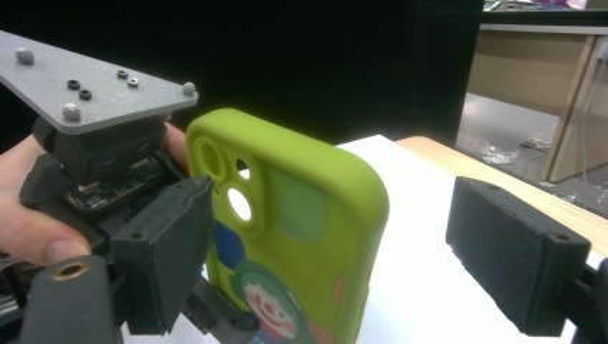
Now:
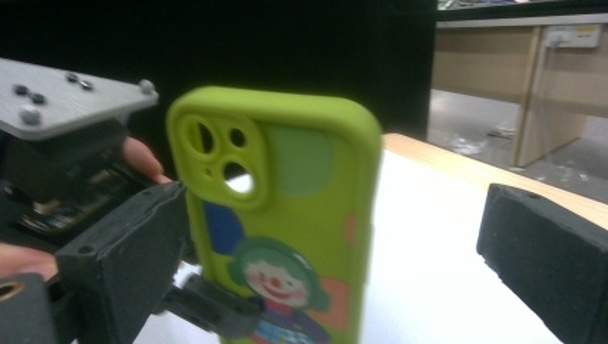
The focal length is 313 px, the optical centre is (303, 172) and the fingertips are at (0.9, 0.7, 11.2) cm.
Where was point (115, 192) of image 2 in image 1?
[149, 180]
